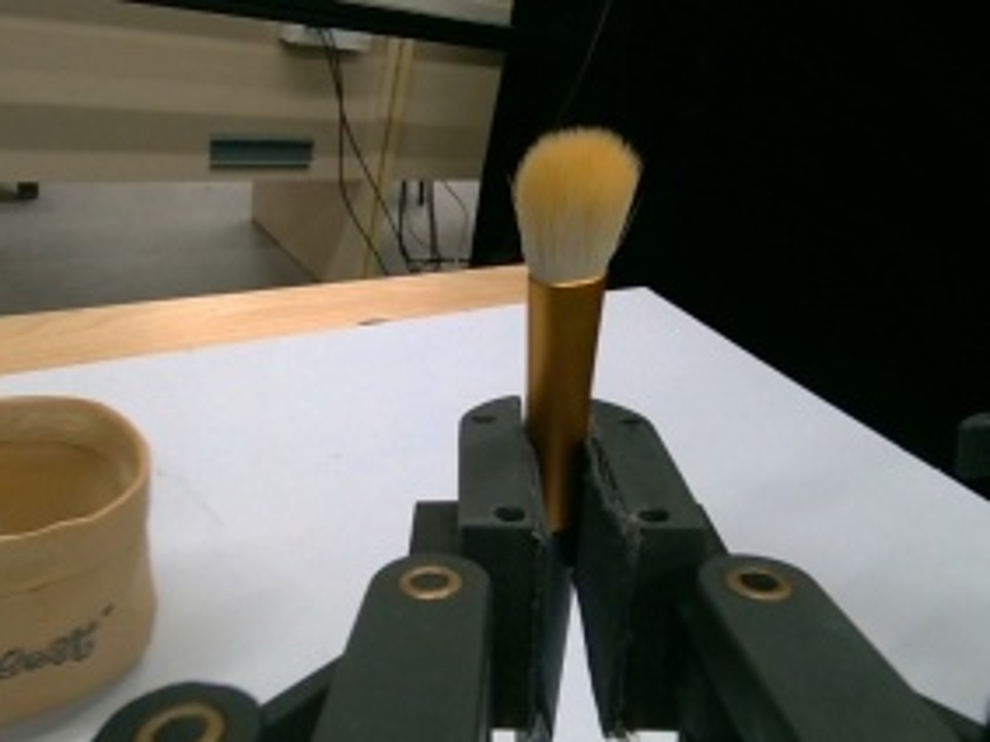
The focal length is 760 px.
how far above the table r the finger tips 16.6 cm.
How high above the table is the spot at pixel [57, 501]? 3.9 cm.
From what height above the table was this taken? 23.2 cm.
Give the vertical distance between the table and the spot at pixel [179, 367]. 0.0 cm.
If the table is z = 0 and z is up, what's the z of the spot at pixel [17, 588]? 6.1 cm.
